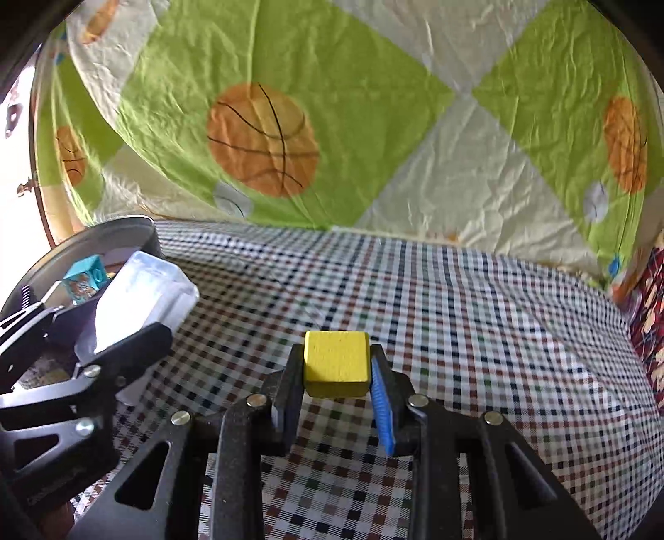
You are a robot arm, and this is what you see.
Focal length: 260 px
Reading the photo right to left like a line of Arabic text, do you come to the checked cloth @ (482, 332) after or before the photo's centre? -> before
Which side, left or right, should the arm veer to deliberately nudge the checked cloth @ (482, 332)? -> right
